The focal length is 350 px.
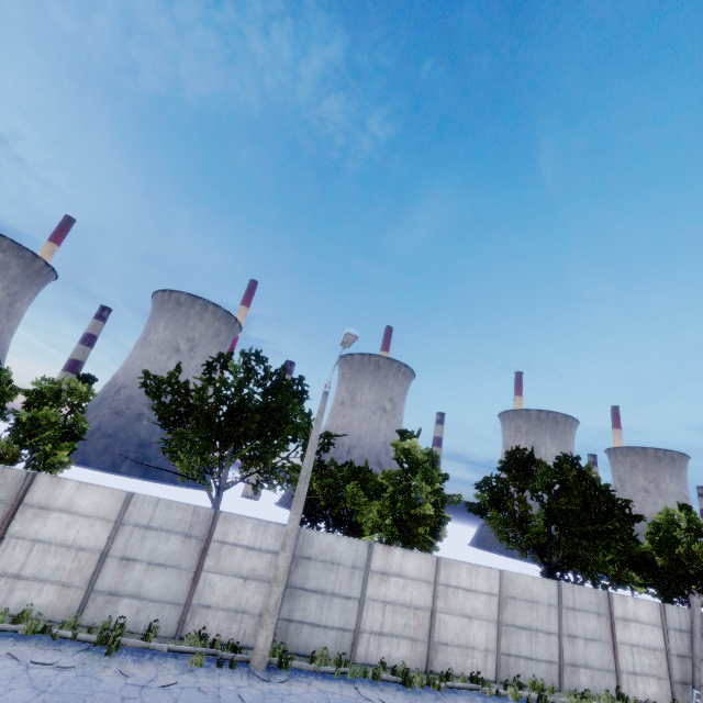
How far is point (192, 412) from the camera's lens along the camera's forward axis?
18641mm

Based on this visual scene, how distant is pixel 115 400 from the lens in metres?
77.0

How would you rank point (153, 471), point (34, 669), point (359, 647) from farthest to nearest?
point (153, 471) → point (359, 647) → point (34, 669)

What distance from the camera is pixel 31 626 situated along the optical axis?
9445mm

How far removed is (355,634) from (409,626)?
6.83ft

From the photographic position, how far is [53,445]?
52.1 ft

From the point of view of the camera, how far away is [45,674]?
7992 millimetres

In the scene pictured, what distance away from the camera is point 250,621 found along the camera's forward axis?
38.0 feet

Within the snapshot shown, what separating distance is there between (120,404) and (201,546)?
7877 centimetres

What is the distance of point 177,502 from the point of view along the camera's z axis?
12.1 metres

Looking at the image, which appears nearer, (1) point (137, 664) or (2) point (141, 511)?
(1) point (137, 664)

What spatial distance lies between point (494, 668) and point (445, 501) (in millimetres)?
5925

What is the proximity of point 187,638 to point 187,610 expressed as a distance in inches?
28.8

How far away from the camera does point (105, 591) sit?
1080 cm

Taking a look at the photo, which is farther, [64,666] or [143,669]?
[143,669]

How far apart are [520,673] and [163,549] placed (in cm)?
1405

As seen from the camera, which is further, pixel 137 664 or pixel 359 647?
pixel 359 647

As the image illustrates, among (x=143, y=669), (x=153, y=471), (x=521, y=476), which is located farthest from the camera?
(x=153, y=471)

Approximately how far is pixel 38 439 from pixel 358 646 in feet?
52.1

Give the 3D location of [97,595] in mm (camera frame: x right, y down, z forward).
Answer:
(-7743, 7442, 10703)

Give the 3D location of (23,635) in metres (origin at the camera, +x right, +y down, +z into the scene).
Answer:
(-8.67, 7.51, 9.30)

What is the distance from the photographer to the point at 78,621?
33.5ft

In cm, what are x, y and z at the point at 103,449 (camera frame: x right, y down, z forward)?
(-4893, 1942, 6944)
